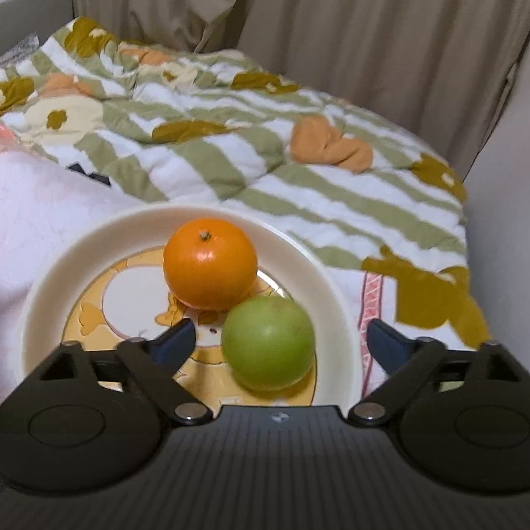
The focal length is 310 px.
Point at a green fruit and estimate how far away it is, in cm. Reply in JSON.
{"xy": [266, 339], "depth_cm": 14.5}
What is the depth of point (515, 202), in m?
0.643
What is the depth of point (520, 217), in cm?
60.8
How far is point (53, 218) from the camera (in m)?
0.212
